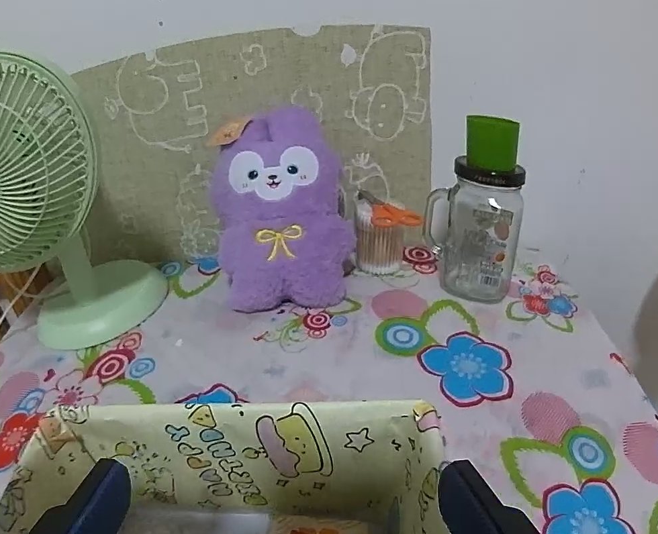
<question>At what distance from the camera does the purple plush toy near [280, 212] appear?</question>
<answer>~39.4 centimetres.</answer>
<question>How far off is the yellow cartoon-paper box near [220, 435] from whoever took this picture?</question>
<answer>~17.5 centimetres.</answer>
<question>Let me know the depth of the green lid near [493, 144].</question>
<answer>~35.2 centimetres.</answer>
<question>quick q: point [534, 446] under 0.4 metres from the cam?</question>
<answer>Yep.</answer>
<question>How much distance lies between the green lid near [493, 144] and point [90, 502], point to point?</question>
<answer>~38.8 centimetres.</answer>
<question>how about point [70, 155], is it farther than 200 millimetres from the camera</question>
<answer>Yep.</answer>
